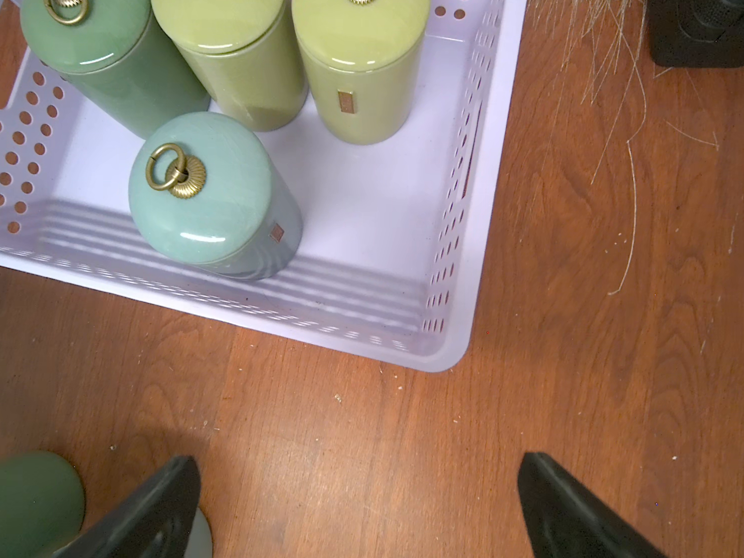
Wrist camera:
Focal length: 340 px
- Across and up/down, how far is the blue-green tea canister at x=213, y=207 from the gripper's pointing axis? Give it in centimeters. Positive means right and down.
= -7.7, -4.4
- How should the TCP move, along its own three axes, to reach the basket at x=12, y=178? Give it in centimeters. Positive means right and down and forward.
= -25.7, -4.3, 18.7
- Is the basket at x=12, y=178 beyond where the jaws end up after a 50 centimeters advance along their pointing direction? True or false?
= False
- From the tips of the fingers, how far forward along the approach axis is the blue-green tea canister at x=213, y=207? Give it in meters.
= 0.107
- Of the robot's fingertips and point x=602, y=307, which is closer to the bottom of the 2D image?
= The robot's fingertips
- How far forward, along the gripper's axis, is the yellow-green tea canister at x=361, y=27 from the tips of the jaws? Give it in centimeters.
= 15.8
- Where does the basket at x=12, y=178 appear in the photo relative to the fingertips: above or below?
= Above
